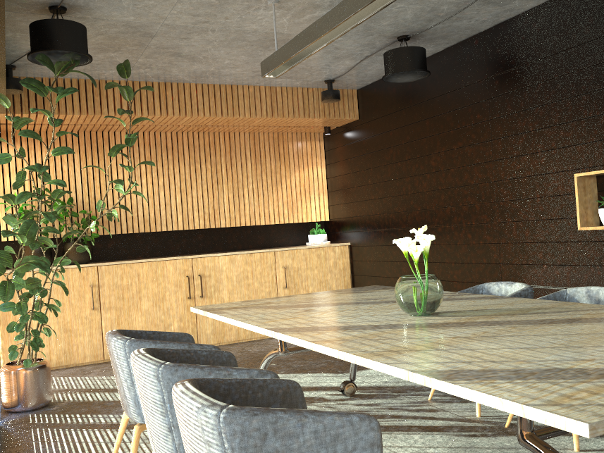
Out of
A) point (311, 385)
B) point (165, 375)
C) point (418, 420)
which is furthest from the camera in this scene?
point (311, 385)

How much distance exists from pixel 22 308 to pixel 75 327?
238 centimetres

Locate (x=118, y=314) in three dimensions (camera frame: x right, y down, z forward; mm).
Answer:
(-2374, 1137, 8050)

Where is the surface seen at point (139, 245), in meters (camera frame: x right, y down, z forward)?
(-2.34, 0.27, 8.99)

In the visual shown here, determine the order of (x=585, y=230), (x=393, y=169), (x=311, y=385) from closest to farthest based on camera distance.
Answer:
(x=585, y=230) → (x=311, y=385) → (x=393, y=169)

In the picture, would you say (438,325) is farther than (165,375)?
Yes

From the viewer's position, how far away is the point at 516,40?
6269 millimetres

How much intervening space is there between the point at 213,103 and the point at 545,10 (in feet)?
13.6

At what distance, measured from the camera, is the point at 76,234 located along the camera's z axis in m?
8.27

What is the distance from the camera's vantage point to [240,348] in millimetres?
8288

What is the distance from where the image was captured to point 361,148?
9.07m

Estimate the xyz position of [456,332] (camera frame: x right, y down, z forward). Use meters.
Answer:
(0.77, 0.53, 3.10)

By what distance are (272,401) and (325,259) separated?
6696 mm

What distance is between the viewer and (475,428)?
14.6ft

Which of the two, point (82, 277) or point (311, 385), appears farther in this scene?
point (82, 277)

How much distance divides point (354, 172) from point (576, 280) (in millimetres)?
4133

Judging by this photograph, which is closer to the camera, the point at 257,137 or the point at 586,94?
the point at 586,94

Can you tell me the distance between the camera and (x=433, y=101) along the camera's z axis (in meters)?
7.52

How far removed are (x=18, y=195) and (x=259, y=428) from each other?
4145 millimetres

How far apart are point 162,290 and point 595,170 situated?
542 cm

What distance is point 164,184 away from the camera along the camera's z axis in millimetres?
8992

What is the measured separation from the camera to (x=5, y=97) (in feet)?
18.7

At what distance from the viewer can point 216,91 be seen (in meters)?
8.17
